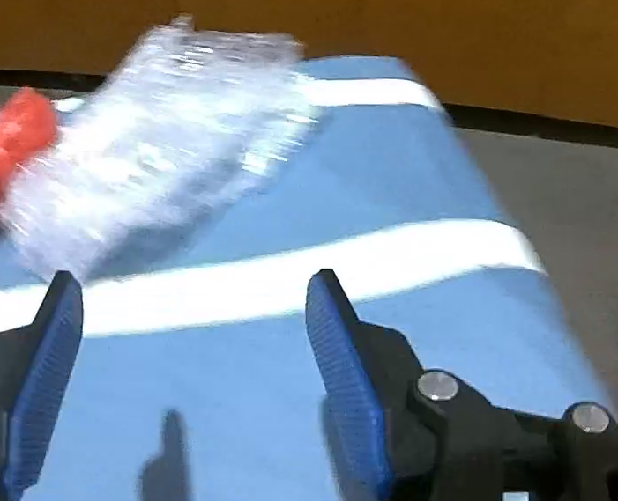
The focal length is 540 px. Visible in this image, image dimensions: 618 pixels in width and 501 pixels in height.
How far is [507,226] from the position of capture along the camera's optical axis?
0.258m

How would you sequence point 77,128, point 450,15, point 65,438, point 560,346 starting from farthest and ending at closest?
point 450,15
point 77,128
point 560,346
point 65,438

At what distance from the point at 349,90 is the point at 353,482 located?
234 mm

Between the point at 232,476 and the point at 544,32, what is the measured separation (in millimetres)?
967

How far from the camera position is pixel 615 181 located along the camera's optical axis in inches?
38.71

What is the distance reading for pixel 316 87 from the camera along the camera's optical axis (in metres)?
0.331

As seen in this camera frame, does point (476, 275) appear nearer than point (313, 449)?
No

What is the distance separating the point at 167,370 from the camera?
0.687ft

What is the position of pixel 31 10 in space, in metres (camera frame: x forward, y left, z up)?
(1.071, 0.652, 0.565)

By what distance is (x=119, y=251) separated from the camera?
0.251 m

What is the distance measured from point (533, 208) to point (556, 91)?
0.241 m

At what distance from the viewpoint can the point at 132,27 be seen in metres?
1.064

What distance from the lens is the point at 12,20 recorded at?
3.633ft

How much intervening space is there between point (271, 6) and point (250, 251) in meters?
0.856

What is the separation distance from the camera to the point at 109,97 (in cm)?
28.3

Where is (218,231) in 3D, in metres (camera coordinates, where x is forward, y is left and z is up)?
(0.258, 0.043, 0.009)

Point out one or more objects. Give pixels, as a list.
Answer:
- clear wrap (156, 141)
